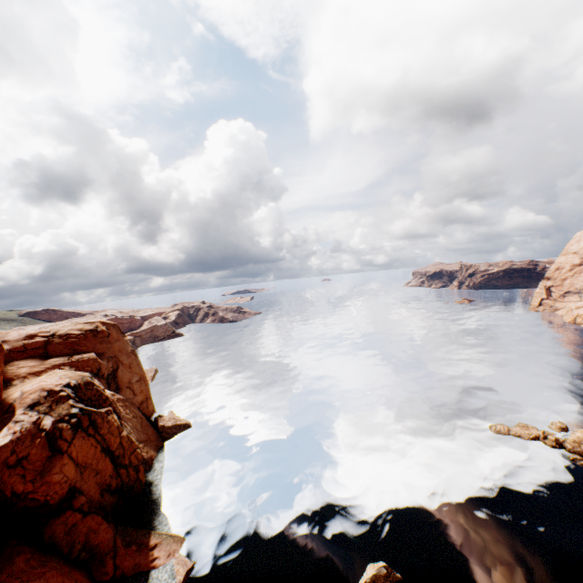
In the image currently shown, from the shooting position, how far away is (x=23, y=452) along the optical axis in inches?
964

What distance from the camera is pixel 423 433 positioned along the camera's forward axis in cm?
4156

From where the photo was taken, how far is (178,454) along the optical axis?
42938 mm

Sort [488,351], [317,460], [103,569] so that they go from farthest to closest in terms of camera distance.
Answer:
[488,351]
[317,460]
[103,569]

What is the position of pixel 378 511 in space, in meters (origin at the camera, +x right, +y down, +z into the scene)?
(8.84, 22.36, 29.62)

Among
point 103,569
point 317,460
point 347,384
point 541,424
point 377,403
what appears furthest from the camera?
point 347,384

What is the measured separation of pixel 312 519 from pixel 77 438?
24.7 meters

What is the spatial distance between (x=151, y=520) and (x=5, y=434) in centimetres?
1672

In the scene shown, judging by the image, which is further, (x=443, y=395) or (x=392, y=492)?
(x=443, y=395)

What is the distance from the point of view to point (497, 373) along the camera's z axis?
189 feet

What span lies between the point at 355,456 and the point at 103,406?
3183cm

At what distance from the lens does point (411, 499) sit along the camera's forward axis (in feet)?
100

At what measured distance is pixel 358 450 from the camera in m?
39.3

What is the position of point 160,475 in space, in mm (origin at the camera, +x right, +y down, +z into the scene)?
(-17335, 24341, 38656)

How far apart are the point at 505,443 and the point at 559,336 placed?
2236 inches

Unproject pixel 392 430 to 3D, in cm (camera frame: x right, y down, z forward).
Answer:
(1485, 2049, 4300)

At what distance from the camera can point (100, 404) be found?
1350 inches

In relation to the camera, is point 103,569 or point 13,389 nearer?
point 103,569

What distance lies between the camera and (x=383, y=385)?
5800 centimetres

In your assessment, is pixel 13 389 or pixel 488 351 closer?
pixel 13 389

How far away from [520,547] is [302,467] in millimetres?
21848

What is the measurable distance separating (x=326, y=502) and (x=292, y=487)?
4448 millimetres

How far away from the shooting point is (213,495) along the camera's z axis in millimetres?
34219
